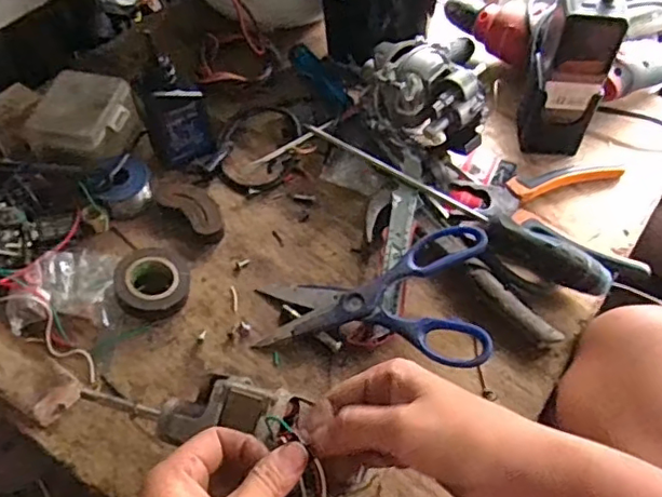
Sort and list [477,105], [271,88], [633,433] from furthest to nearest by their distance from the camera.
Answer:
[271,88], [477,105], [633,433]

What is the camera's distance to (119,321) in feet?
1.71

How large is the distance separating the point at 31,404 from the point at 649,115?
63.1 centimetres

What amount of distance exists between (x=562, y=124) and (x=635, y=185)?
0.10 metres

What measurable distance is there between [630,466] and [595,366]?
6.78 inches

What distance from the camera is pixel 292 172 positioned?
61.7 centimetres

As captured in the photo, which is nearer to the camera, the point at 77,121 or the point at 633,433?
the point at 633,433

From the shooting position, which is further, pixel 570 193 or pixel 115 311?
pixel 570 193

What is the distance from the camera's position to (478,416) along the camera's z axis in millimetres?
296

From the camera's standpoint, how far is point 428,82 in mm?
563

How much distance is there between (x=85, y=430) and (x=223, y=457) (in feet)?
0.64

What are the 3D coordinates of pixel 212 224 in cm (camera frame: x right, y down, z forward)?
(-10.7, -2.2, 56.6)

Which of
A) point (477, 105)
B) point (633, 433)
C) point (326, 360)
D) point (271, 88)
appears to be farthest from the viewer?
point (271, 88)

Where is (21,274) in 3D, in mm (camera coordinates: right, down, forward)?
(-257, 22, 528)

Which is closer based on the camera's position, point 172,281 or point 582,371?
point 582,371

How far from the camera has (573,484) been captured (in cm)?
28.2

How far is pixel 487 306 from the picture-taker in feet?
1.71

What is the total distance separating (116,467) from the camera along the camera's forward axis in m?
0.46

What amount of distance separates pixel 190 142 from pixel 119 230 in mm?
107

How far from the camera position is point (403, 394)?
1.055ft

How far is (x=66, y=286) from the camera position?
52.6 cm

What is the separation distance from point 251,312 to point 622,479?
328 mm

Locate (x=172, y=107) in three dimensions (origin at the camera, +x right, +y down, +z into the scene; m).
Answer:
(-0.145, -0.129, 0.578)
